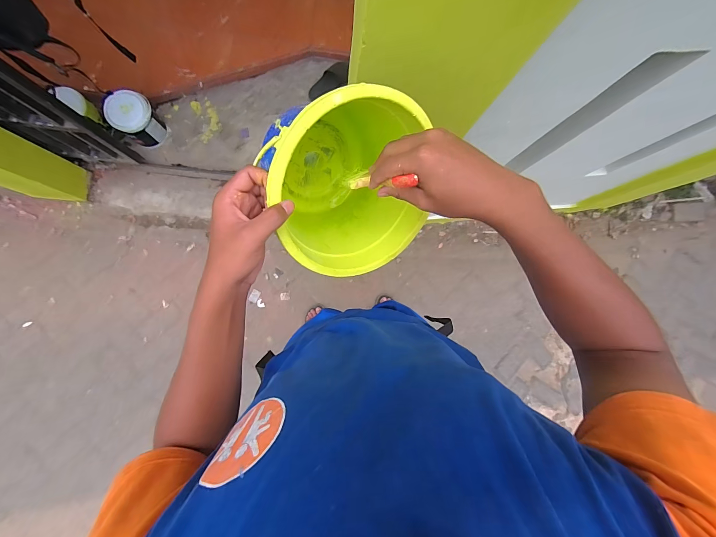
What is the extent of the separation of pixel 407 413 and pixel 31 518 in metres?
1.953

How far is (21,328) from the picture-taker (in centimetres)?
138.5

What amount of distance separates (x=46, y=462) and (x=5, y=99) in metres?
1.429

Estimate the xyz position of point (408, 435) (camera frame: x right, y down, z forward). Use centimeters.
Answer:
(3.5, 11.5, 20.9)

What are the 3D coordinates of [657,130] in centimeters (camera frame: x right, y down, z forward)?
(114.1, -52.6, 115.6)

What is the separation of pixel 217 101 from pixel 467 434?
1877 mm

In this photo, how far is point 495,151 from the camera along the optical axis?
1.258 meters

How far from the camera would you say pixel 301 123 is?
0.308 m

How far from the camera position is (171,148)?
154.0 cm

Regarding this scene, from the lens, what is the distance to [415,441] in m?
0.203

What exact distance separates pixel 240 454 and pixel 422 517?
5.42 inches

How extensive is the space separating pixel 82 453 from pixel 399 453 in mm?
1809

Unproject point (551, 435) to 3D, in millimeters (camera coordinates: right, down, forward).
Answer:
(139, 120, 218)

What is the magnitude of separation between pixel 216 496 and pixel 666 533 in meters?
0.264

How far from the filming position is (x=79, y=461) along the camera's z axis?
1323 mm

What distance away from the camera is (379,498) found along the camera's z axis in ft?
0.576

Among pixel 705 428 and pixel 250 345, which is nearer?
pixel 705 428

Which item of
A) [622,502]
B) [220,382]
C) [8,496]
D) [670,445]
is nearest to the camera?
[622,502]

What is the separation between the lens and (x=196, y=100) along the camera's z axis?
1569 millimetres

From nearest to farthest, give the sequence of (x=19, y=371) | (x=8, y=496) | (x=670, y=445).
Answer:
(x=670, y=445)
(x=8, y=496)
(x=19, y=371)

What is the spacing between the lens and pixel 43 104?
103.3 centimetres

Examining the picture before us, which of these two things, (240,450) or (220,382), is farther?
(220,382)

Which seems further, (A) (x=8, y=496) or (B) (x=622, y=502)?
(A) (x=8, y=496)
